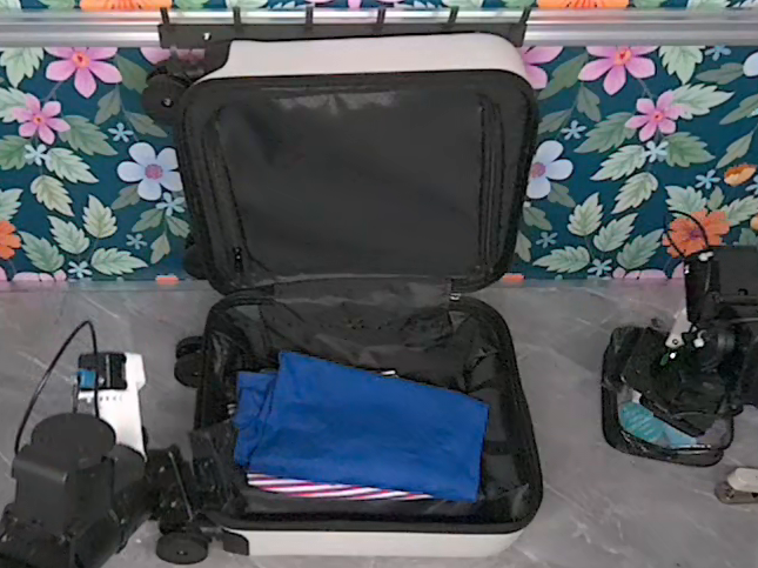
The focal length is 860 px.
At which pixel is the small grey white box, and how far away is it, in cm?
(742, 486), 98.3 cm
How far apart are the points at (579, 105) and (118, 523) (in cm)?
75.7
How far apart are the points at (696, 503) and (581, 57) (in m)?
0.538
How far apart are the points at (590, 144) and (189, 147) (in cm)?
51.8
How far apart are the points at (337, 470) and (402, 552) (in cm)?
11.6
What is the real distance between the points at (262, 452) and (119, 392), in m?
0.299
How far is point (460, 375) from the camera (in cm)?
106.7
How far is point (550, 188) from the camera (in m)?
1.143
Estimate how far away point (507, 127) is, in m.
0.887
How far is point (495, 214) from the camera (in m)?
0.991
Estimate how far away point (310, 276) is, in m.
1.084
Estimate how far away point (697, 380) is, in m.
0.770
